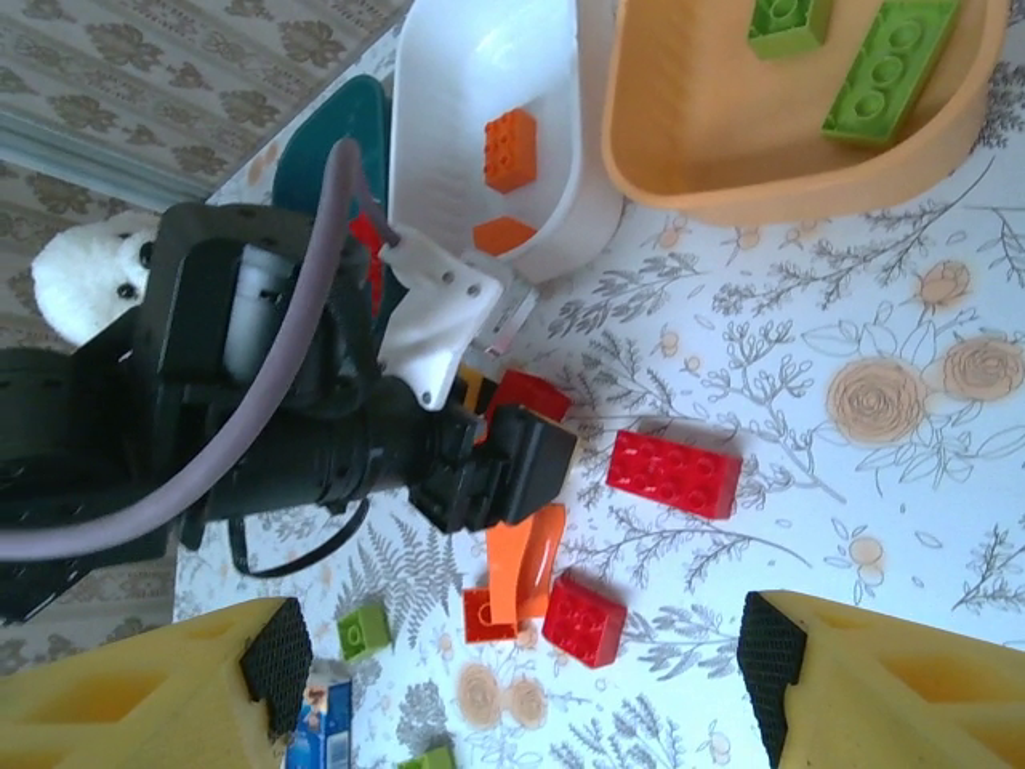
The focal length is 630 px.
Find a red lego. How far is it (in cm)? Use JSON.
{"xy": [689, 479], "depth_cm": 30.5}
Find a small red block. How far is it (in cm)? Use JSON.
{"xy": [482, 632], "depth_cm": 37.3}
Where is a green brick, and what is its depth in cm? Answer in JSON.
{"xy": [364, 633], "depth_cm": 44.8}
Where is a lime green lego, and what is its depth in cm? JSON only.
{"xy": [888, 76], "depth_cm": 28.1}
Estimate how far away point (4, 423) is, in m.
0.185
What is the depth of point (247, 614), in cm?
8.2
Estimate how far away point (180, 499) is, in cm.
17.4
